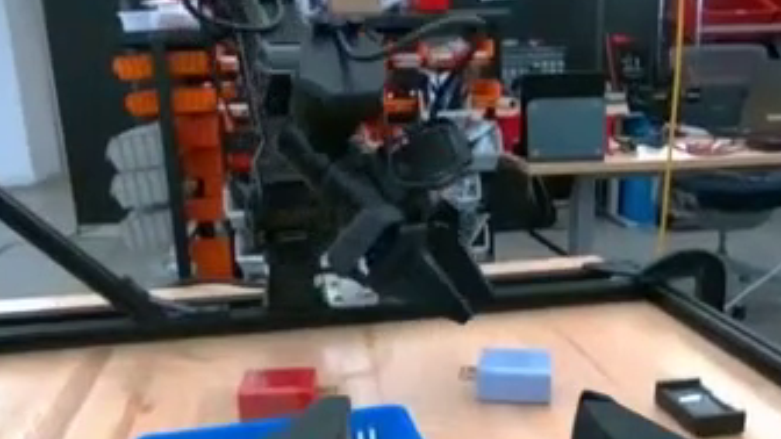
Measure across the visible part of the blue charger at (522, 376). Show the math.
Physical size: about 5.4 cm
Endpoints: (475, 376), (549, 376)
Apparent size = 549 - 475 = 74 px
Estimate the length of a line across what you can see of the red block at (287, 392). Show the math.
Physical size: about 5.5 cm
Endpoints: (237, 395), (316, 391)
Apparent size = sqrt((316 - 237)^2 + (395 - 391)^2) = 79 px
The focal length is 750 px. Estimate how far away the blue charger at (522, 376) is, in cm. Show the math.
Distance from the camera = focal length * physical size / apparent size = 750 * 5.4 / 74 = 54.7 cm
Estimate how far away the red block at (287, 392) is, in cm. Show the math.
Distance from the camera = focal length * physical size / apparent size = 750 * 5.5 / 79 = 52.2 cm
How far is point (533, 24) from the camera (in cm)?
453.8
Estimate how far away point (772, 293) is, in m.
3.273
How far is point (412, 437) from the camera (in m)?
0.400
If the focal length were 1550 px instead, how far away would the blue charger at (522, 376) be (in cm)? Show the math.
Distance from the camera = focal length * physical size / apparent size = 1550 * 5.4 / 74 = 113.1 cm
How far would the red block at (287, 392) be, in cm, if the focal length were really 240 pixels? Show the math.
Distance from the camera = focal length * physical size / apparent size = 240 * 5.5 / 79 = 16.7 cm
